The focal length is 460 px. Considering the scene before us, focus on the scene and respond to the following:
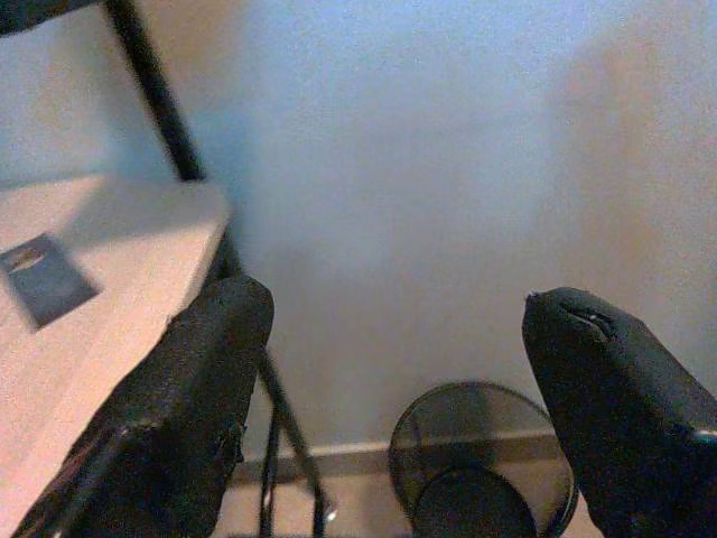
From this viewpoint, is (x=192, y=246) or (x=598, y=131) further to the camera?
(x=598, y=131)

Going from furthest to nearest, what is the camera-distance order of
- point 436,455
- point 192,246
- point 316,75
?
point 436,455 → point 316,75 → point 192,246

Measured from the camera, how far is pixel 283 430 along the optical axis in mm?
638

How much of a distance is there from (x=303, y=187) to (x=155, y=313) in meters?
0.241

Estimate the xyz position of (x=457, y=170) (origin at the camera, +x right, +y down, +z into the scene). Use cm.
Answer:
(10.2, -10.4, 48.4)

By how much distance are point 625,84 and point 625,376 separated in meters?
0.458

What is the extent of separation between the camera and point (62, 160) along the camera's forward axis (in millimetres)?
448

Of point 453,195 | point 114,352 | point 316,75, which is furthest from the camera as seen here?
point 453,195

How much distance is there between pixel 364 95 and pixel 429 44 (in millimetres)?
72

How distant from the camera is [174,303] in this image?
296 mm

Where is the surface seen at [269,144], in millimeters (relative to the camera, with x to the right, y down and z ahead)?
(-92, -125, 456)

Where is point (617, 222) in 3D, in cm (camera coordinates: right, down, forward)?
(29.9, -5.5, 53.1)

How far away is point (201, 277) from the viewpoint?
32.4cm

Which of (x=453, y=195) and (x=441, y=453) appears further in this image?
(x=441, y=453)

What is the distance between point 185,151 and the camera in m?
0.399

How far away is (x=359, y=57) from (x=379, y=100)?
4.3 cm

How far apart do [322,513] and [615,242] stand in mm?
668

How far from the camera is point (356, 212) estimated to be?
51.7cm

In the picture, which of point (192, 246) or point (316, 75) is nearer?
point (192, 246)

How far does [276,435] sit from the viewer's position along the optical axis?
616 millimetres

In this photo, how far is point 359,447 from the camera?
880mm

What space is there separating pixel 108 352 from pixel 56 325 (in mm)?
54

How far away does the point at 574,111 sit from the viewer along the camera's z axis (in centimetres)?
44.4
